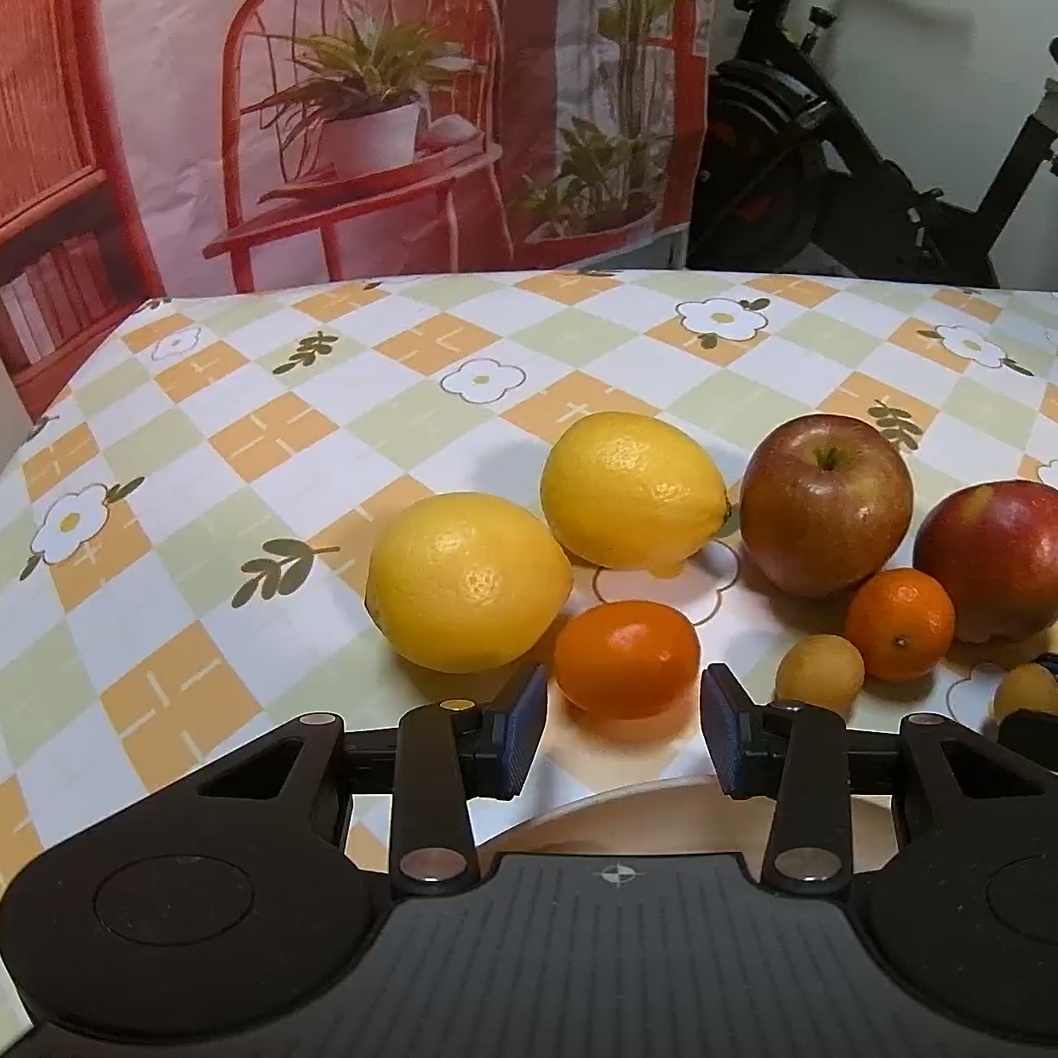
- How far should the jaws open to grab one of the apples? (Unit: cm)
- 5.9 centimeters
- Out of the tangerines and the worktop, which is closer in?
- The tangerines
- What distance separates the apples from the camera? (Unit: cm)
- 19.4 centimeters
